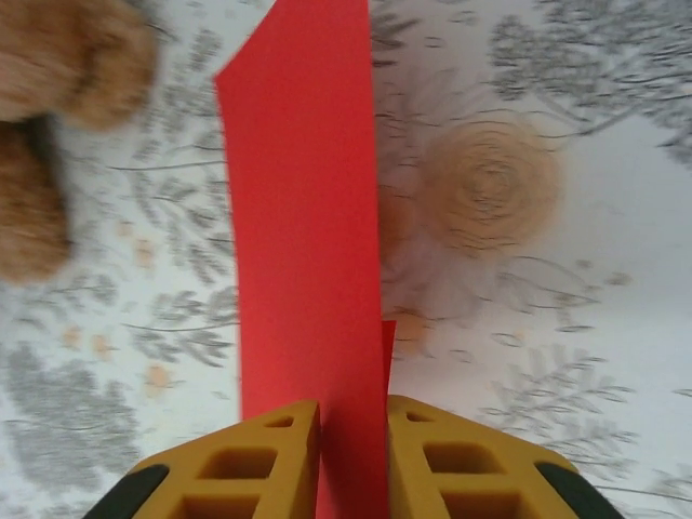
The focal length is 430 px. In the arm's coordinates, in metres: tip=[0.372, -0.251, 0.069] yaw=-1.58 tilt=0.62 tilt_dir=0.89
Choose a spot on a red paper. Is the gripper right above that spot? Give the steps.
Red paper: at (296, 89)
Spot straight below the gripper: (350, 418)
Offset right in the image ≈ -0.030 m
Offset up in the image ≈ 0.083 m
Image right, in the arm's axes = (cos(yaw), sin(yaw)) = (cos(-1.58), sin(-1.58)) = (-0.009, -1.000)
Image up, in the arm's axes = (-sin(yaw), cos(yaw)) = (1.000, -0.009)
Move = offset right * image right + offset up * image up = -0.030 * (-0.009, -1.000) + 0.083 * (1.000, -0.009) = (0.083, 0.029) m
New position = tip + move = (0.372, -0.251) + (0.083, 0.029) = (0.455, -0.222) m
Distance to move = sqrt(0.083^2 + 0.029^2) = 0.088 m
Lined up (within 0.02 m)? 0.088 >= 0.02, so no
